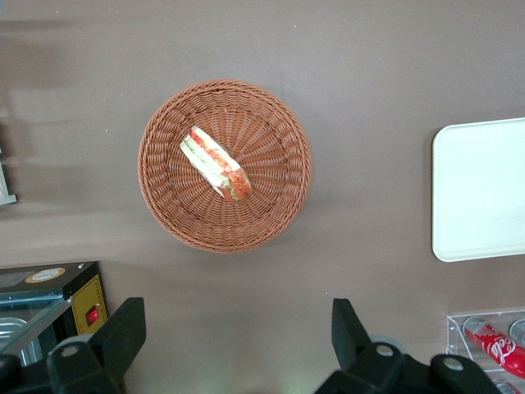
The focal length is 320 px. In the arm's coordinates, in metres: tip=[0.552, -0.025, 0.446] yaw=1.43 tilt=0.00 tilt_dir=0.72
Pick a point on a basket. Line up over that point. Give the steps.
Basket: at (243, 116)
Going straight down, the gripper lands at: (256, 190)
Error right in the picture ≈ -0.021 m
Error up in the picture ≈ 0.132 m
Picture right, in the arm's axes = (cos(yaw), sin(yaw)) = (cos(1.43), sin(1.43)) = (0.140, 0.990)
Picture up, in the arm's axes = (-sin(yaw), cos(yaw)) = (-0.990, 0.140)
Move = error right · picture right + error up · picture up = -0.021 · (0.140, 0.990) + 0.132 · (-0.990, 0.140) = (-0.134, -0.002) m
Goal = tip + move = (0.552, -0.025) + (-0.134, -0.002) = (0.418, -0.027) m
Length of the move = √((-0.134)² + (-0.002)²) = 0.134 m
Already lined up (within 0.02 m)? 0.134 ≥ 0.02, so no
